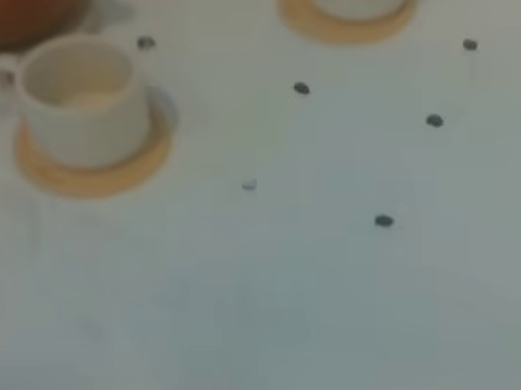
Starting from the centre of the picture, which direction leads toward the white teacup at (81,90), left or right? left
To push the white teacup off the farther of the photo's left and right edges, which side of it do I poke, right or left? left
